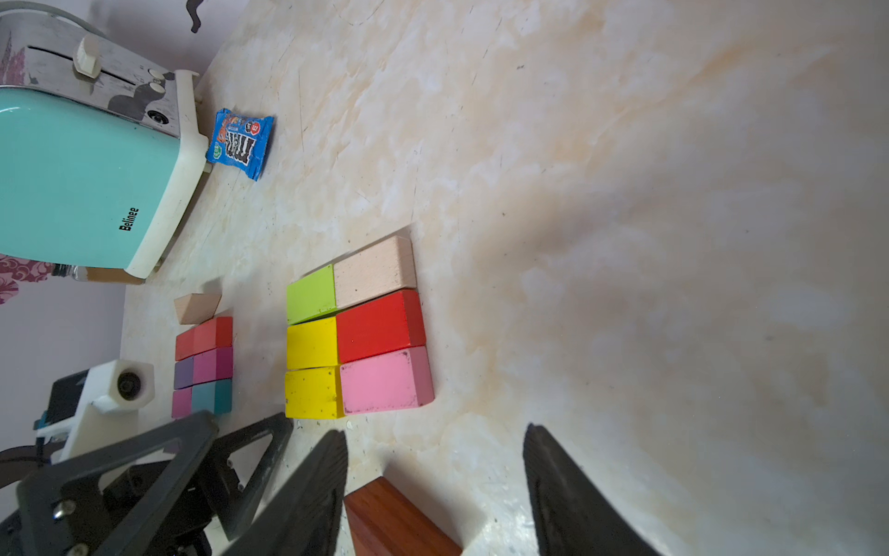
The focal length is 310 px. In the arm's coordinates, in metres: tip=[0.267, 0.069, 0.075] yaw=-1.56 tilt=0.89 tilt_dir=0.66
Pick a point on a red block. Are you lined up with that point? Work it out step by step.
Red block: at (381, 327)
Where the gripper would land, going straight down: (518, 407)
Offset right in the picture ≈ -0.077 m
Offset up in the picture ≈ 0.036 m
Picture right, in the arm's axes = (cos(yaw), sin(yaw)) = (cos(-1.56), sin(-1.56)) = (0.011, -1.000)
Picture up, in the arm's axes = (-sin(yaw), cos(yaw)) = (1.000, 0.011)
Move = offset right × picture right + offset up × picture up = -0.077 × (0.011, -1.000) + 0.036 × (1.000, 0.011) = (0.035, 0.077) m
Goal = tip + move = (0.267, 0.069) + (0.035, 0.077) = (0.302, 0.146) m
Length of the move = √(0.035² + 0.077²) = 0.085 m
Lined up (within 0.02 m)? 0.085 ≥ 0.02, so no
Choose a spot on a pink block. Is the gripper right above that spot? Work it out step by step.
Pink block: at (387, 381)
Where the gripper would land, going straight down: (518, 407)
Offset right in the picture ≈ -0.070 m
Offset up in the picture ≈ 0.007 m
Picture right, in the arm's axes = (cos(yaw), sin(yaw)) = (cos(-1.56), sin(-1.56)) = (0.011, -1.000)
Picture up, in the arm's axes = (-sin(yaw), cos(yaw)) = (1.000, 0.011)
Move = offset right × picture right + offset up × picture up = -0.070 × (0.011, -1.000) + 0.007 × (1.000, 0.011) = (0.006, 0.070) m
Goal = tip + move = (0.267, 0.069) + (0.006, 0.070) = (0.273, 0.139) m
Length of the move = √(0.006² + 0.070²) = 0.070 m
Lined up (within 0.02 m)? 0.070 ≥ 0.02, so no
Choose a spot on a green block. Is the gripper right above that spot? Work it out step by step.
Green block: at (310, 292)
Where the gripper would land, going straight down: (518, 407)
Offset right in the picture ≈ -0.151 m
Offset up in the picture ≈ 0.060 m
Picture right, in the arm's axes = (cos(yaw), sin(yaw)) = (cos(-1.56), sin(-1.56)) = (0.011, -1.000)
Picture up, in the arm's axes = (-sin(yaw), cos(yaw)) = (1.000, 0.011)
Move = offset right × picture right + offset up × picture up = -0.151 × (0.011, -1.000) + 0.060 × (1.000, 0.011) = (0.058, 0.152) m
Goal = tip + move = (0.267, 0.069) + (0.058, 0.152) = (0.325, 0.221) m
Length of the move = √(0.058² + 0.152²) = 0.163 m
Lined up (within 0.02 m)? 0.163 ≥ 0.02, so no
